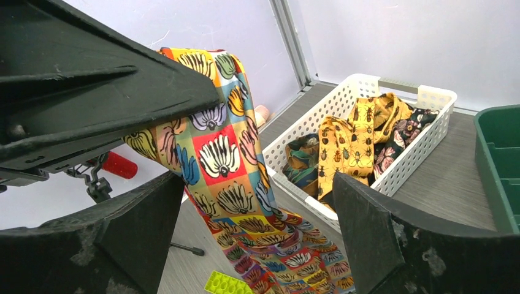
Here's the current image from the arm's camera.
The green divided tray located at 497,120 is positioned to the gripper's right.
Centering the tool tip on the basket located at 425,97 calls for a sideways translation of 0.29 m right.
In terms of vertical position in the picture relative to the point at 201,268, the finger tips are further up.
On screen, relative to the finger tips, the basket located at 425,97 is higher.
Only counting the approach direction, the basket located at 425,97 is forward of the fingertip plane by 0.28 m.
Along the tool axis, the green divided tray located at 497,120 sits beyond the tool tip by 0.19 m.
